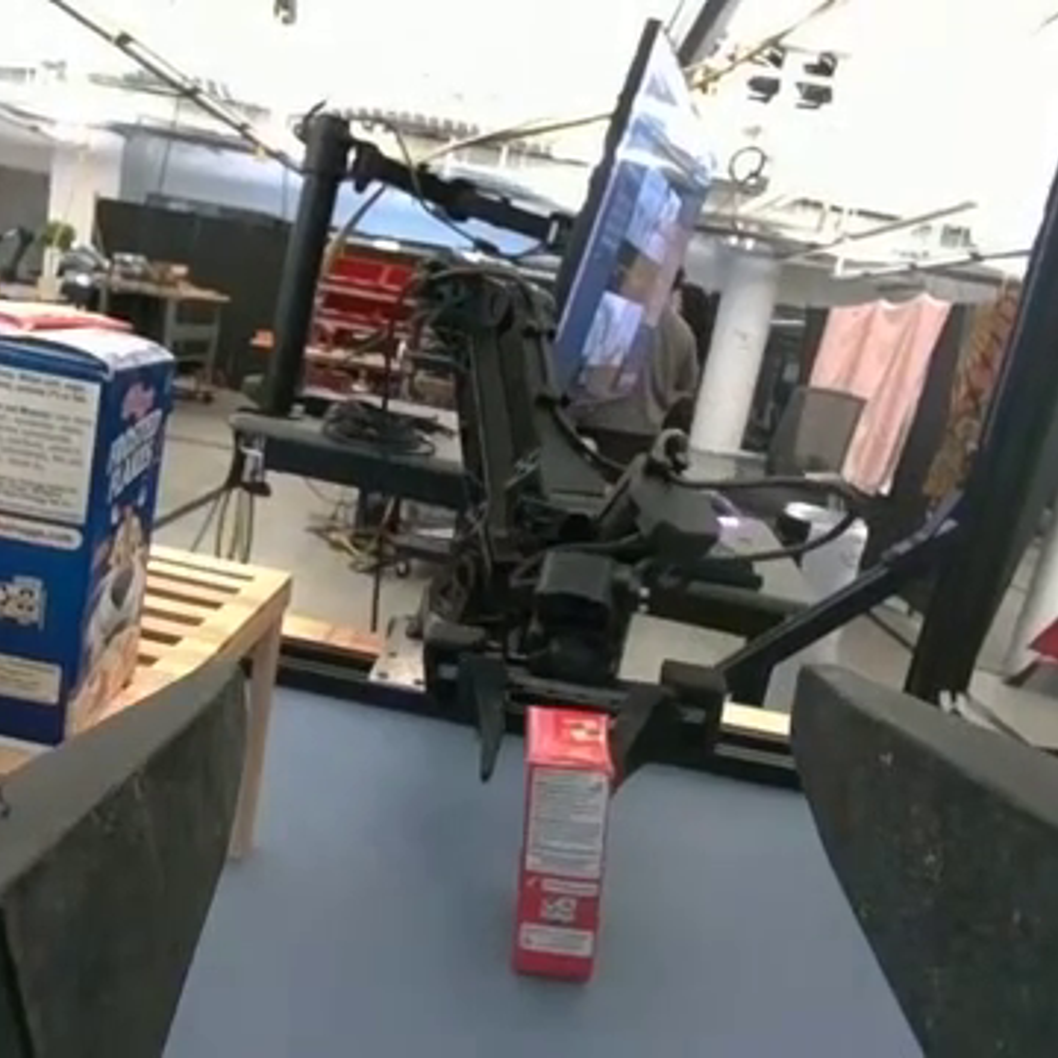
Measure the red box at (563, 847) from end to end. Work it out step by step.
True size ≈ 13.4 cm
Endpoints: (556, 976), (572, 709)
Size in the image = sqrt((572 - 556)^2 + (976 - 709)^2) = 267 px
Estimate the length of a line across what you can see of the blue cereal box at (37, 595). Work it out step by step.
True size ≈ 12.5 cm
Endpoints: (20, 740), (71, 329)
Size in the image = sqrt((71 - 20)^2 + (740 - 329)^2) = 414 px
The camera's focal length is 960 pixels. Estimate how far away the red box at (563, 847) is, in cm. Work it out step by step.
Depth = focal length * true size / size in the image = 960 * 13.4 / 267 = 48.2 cm
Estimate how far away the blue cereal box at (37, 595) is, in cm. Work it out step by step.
Depth = focal length * true size / size in the image = 960 * 12.5 / 414 = 29.0 cm
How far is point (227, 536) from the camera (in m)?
1.41
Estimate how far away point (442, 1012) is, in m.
0.45
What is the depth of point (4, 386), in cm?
26.5
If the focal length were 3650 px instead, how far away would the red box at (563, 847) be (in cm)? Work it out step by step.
Depth = focal length * true size / size in the image = 3650 * 13.4 / 267 = 183.2 cm
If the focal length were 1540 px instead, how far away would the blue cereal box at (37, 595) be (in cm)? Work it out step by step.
Depth = focal length * true size / size in the image = 1540 * 12.5 / 414 = 46.5 cm
